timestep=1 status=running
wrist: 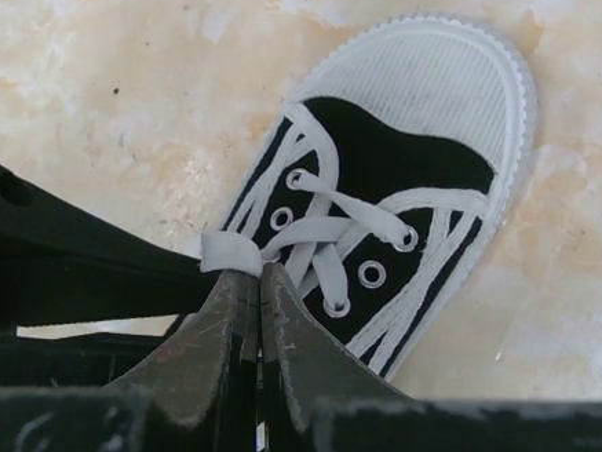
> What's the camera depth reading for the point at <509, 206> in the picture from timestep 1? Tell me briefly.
23.1cm.
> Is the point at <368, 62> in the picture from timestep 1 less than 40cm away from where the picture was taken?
yes
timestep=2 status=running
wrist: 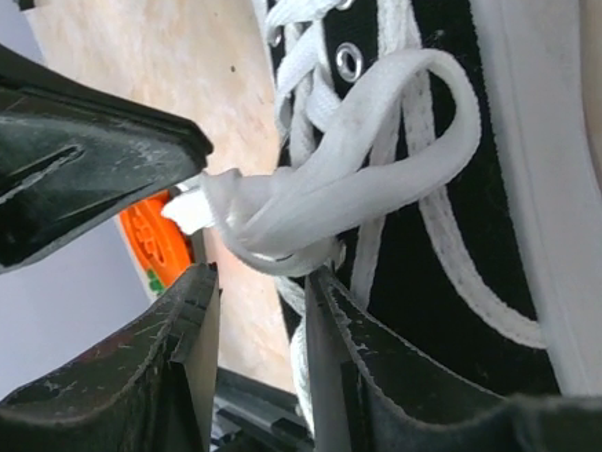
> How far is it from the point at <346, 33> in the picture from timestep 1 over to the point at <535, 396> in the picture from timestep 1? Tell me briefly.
I'd say 16.2cm.
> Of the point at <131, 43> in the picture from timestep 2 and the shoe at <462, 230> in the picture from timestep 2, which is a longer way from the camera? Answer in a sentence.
The point at <131, 43> in the picture from timestep 2 is deeper.
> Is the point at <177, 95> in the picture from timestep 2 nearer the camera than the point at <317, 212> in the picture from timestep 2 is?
no
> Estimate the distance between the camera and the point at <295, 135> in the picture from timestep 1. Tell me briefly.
Maybe 21.3cm.
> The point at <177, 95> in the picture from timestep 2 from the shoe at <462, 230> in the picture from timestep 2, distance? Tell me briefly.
Close to 29.8cm.
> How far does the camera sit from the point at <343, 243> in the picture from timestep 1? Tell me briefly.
Roughly 19.4cm from the viewpoint.
